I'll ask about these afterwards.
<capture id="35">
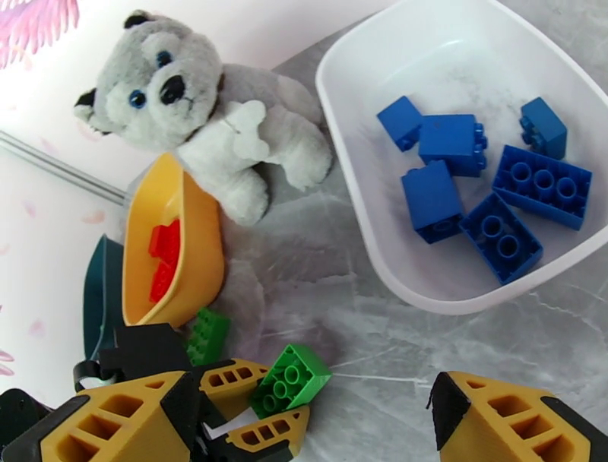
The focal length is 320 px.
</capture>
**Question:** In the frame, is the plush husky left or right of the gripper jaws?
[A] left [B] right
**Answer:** [A] left

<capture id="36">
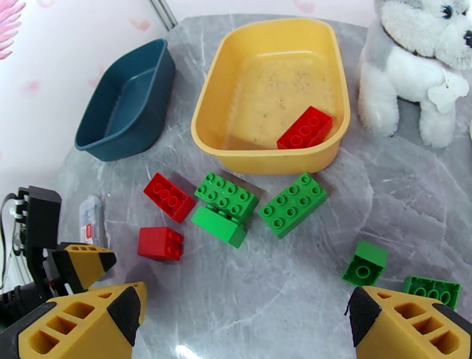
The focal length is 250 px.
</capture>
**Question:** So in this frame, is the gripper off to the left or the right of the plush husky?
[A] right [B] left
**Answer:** [B] left

